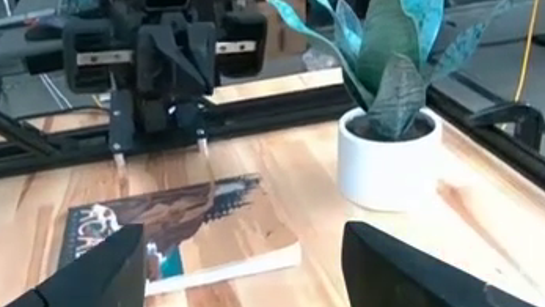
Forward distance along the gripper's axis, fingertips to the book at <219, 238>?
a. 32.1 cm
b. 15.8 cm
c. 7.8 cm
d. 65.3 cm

a

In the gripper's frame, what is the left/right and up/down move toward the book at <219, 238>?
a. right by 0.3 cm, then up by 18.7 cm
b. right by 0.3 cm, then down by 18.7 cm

b

